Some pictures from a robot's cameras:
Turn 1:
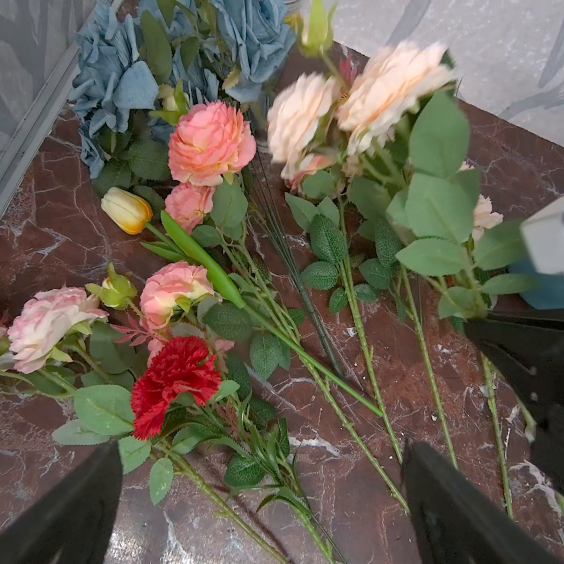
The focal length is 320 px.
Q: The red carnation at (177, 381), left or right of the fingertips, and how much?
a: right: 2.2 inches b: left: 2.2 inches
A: b
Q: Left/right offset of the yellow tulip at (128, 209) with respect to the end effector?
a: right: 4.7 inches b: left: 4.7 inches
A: b
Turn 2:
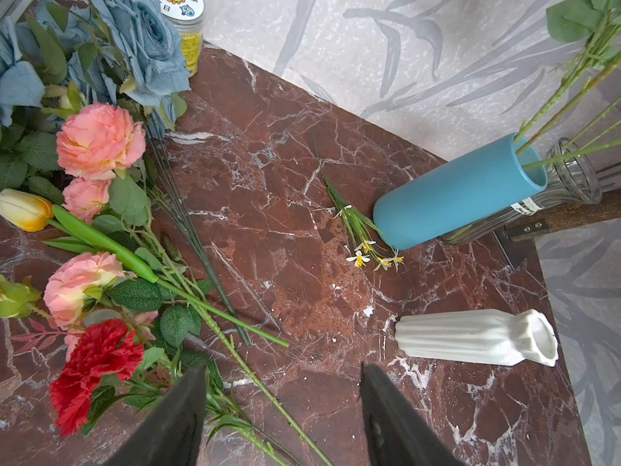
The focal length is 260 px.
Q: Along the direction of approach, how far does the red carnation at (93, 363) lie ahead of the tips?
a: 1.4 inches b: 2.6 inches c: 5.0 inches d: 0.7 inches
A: b
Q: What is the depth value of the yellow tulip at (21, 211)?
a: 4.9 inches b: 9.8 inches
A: b
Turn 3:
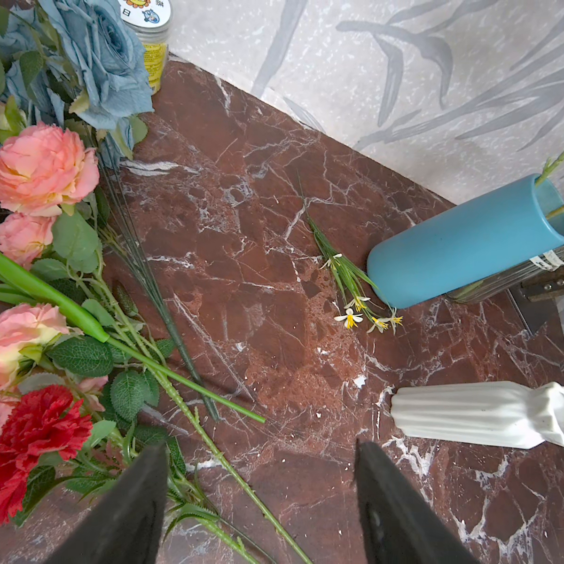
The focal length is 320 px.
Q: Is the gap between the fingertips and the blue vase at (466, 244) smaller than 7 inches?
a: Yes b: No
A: b
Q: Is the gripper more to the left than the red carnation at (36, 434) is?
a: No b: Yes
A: a
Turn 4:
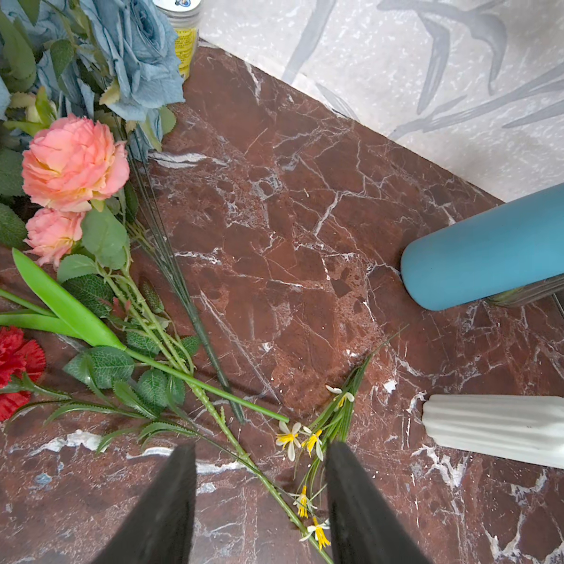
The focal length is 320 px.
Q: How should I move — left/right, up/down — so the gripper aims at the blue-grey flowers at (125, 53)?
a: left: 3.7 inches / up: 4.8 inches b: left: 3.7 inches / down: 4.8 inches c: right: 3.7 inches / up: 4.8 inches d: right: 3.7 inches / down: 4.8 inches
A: a
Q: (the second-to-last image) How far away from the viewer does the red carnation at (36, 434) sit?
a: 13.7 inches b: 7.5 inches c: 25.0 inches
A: b
